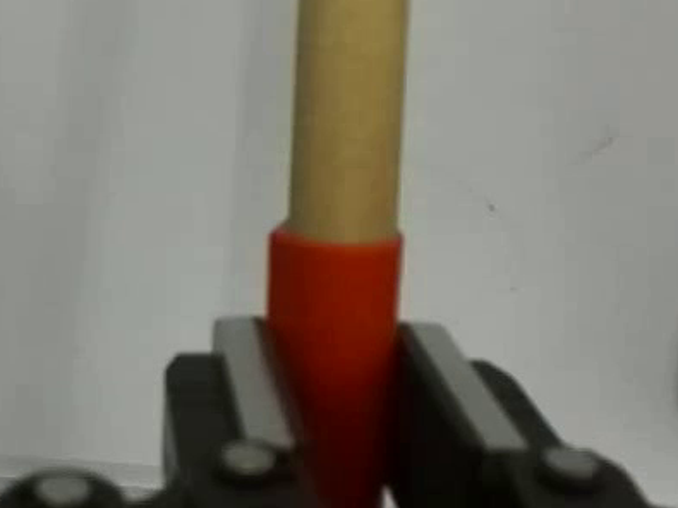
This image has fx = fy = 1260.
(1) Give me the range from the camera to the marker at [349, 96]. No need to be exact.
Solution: 6 inches
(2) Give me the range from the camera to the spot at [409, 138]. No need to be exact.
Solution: 12 inches
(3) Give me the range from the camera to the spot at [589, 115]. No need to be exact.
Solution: 12 inches
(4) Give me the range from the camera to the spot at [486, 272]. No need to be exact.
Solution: 14 inches
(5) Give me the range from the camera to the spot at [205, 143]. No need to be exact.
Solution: 12 inches
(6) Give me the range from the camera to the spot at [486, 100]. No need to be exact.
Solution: 12 inches
